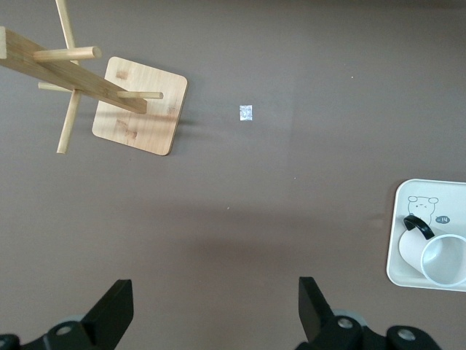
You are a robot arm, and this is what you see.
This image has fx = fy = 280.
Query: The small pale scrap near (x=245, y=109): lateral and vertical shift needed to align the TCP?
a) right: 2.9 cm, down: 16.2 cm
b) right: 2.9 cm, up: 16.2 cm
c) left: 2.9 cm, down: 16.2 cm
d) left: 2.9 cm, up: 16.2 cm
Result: b)
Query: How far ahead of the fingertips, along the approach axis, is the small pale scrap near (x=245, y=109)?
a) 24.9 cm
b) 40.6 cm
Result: b)
